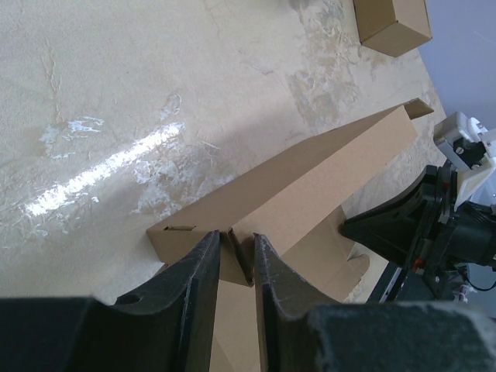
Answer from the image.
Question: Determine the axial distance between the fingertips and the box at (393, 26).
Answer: 382 mm

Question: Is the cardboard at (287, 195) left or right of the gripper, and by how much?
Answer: 27 mm right

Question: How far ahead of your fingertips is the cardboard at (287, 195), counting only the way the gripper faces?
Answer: 26 mm

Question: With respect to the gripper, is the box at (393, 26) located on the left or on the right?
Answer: Right

